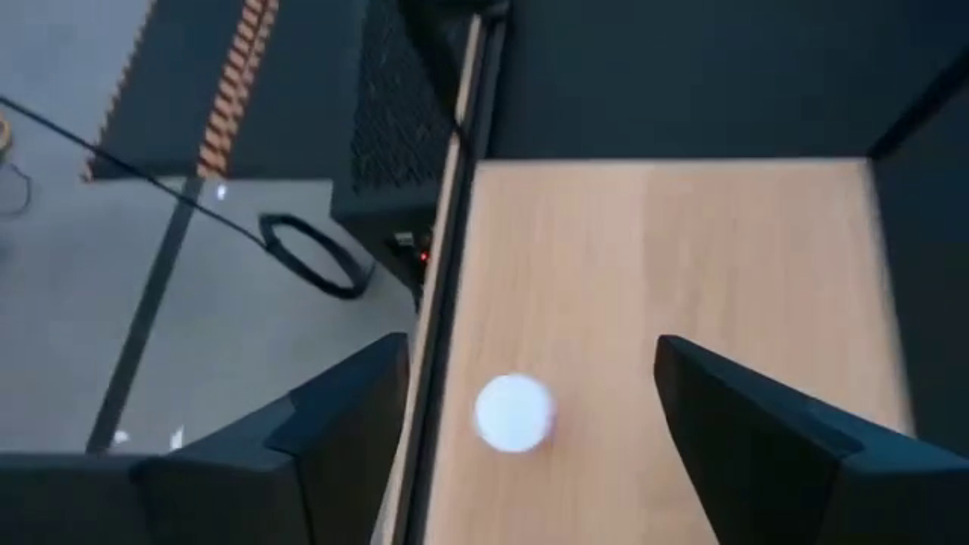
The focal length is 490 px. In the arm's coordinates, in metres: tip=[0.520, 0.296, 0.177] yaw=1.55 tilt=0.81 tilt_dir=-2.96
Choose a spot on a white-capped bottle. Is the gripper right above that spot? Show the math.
White-capped bottle: pixel (514, 412)
Spot straight below the gripper: (569, 435)
Gap right in the image ≈ -0.015 m
Gap up in the image ≈ 0.001 m
Image right, in the arm's axes = (cos(yaw), sin(yaw)) = (cos(1.55), sin(1.55)) = (0.021, 1.000)
Image up, in the arm's axes = (-sin(yaw), cos(yaw)) = (-1.000, 0.021)
Move = gap right × image right + gap up × image up = -0.015 × (0.021, 1.000) + 0.001 × (-1.000, 0.021) = (-0.001, -0.015) m
New position = tip + move = (0.520, 0.296) + (-0.001, -0.015) = (0.519, 0.281) m
Distance to move = √((-0.001)² + (-0.015)²) = 0.015 m
Lined up (within 0.02 m)? 0.015 < 0.02, so yes
